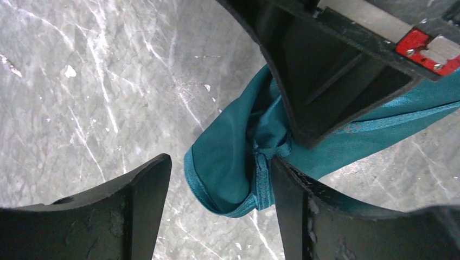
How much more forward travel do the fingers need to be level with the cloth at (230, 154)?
0.6 centimetres
